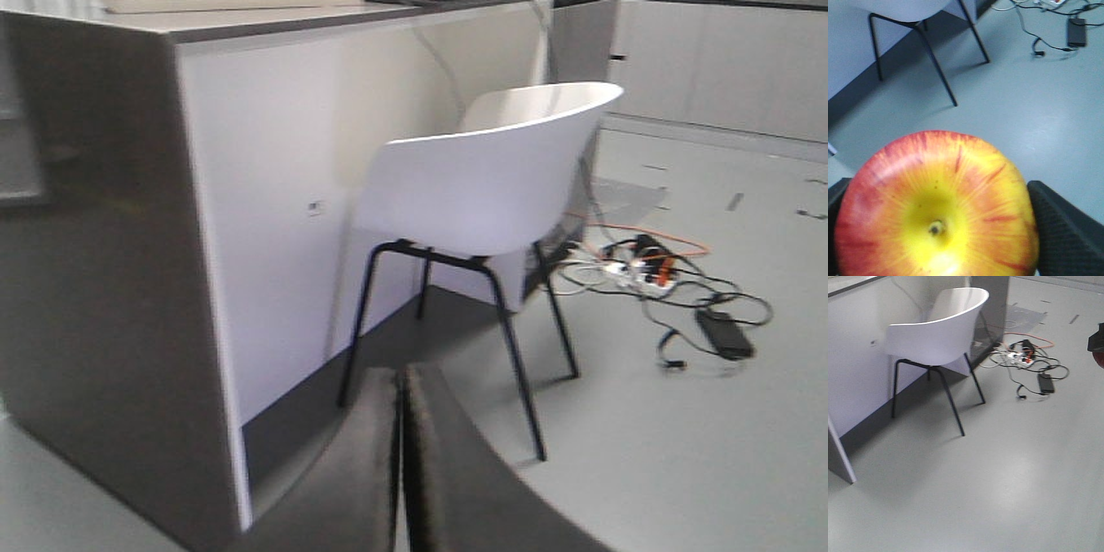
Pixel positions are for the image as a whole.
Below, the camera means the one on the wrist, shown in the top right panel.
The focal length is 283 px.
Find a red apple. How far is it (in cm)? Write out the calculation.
Pixel: (936, 207)
Edge pixels: (842, 203), (1030, 203)
Size in pixels = 1030 - 842 = 188 px
True size ≈ 6.6 cm
Depth = focal length · true size / size in pixels = 283 · 6.6 / 188 = 9.9 cm
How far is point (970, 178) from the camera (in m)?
0.10
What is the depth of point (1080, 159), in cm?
126.2
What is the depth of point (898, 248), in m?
0.09
